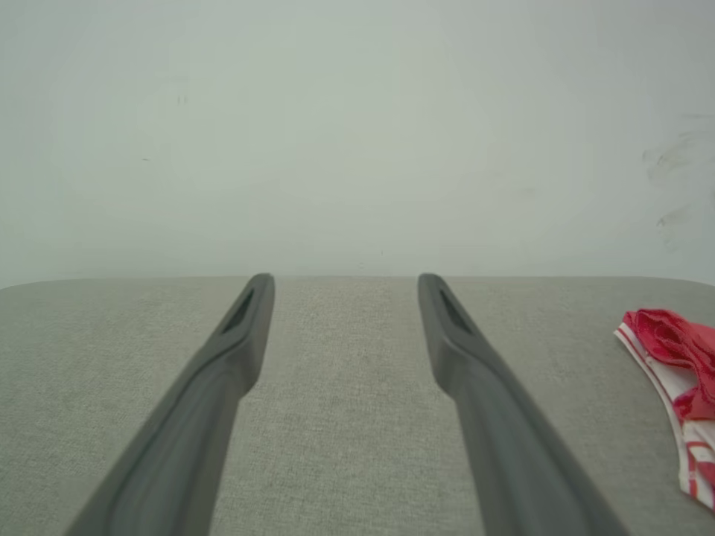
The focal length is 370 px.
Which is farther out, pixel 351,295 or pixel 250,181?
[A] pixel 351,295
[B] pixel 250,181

[B] pixel 250,181

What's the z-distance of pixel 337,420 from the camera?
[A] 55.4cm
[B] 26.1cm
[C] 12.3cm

[B] 26.1cm

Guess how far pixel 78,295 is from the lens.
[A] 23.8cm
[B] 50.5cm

[B] 50.5cm

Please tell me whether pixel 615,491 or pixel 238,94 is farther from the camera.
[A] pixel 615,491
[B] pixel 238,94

[B] pixel 238,94

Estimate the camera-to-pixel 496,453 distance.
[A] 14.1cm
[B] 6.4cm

[B] 6.4cm

